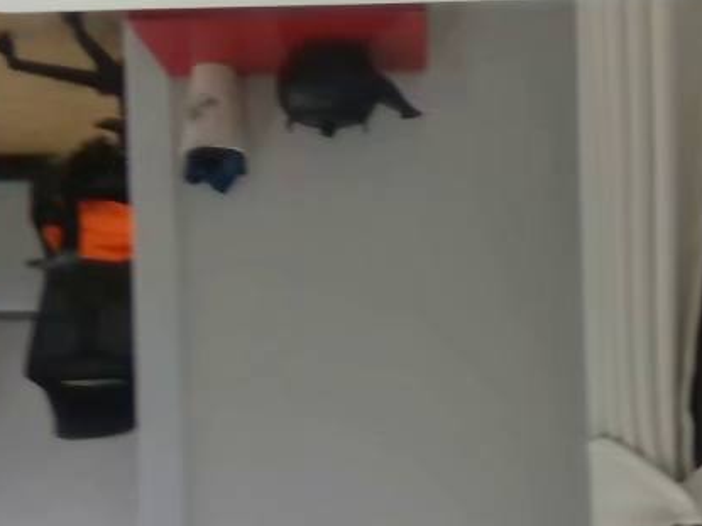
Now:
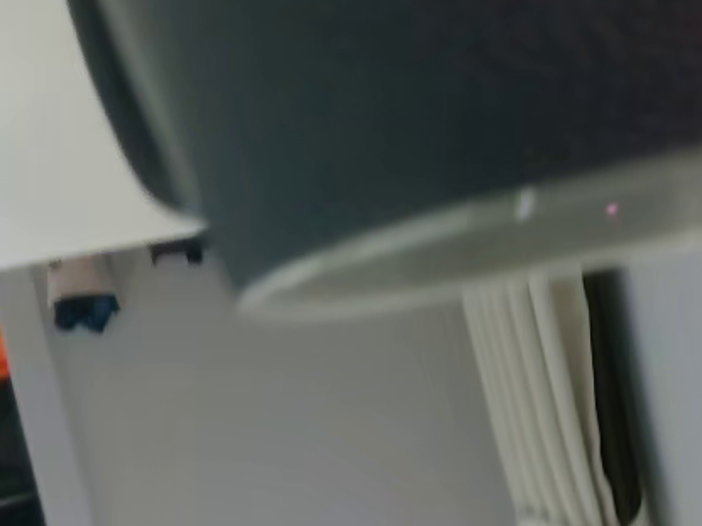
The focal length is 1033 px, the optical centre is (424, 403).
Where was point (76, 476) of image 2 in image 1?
[175, 327]
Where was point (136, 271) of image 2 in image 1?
[270, 133]
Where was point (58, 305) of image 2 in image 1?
[189, 156]
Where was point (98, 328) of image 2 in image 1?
[223, 190]
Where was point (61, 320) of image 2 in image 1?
[190, 174]
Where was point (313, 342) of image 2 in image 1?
[424, 238]
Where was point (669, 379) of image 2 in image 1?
out of view
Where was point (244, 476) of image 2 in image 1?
[332, 357]
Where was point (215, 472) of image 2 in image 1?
[305, 349]
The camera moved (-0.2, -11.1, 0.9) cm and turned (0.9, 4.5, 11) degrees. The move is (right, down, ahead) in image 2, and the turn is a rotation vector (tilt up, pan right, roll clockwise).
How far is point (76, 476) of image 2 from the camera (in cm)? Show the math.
Same point in image 1: (175, 327)
Lens distortion: small
With the camera's turn undone = (175, 327) rotated by (-0.9, -4.5, -11) degrees = (79, 400)
Parallax in y = 400 − 476 = -76 px
Pixels from centre = 400 − 403 = -3 px
Depth = (focal length × move down − pixels from centre × move ahead) / parallax = (1033 × (-11.1) − (-3) × 0.9) / (-76) = (-11466.3 − (-2.7)) / (-76) = -11463.6 / (-76) = 150.8 cm
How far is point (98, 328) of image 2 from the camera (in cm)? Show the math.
Same point in image 1: (223, 190)
Lens distortion: small
With the camera's turn undone = (223, 190) rotated by (-0.9, -4.5, -11) degrees = (102, 253)
Parallax in y = 253 − 328 = -75 px
Pixels from centre = 253 − 403 = -150 px
Depth = (focal length × move down − pixels from centre × move ahead) / parallax = (1033 × (-11.1) − (-150) × 0.9) / (-75) = (-11466.3 − (-135)) / (-75) = -11331.3 / (-75) = 151.1 cm
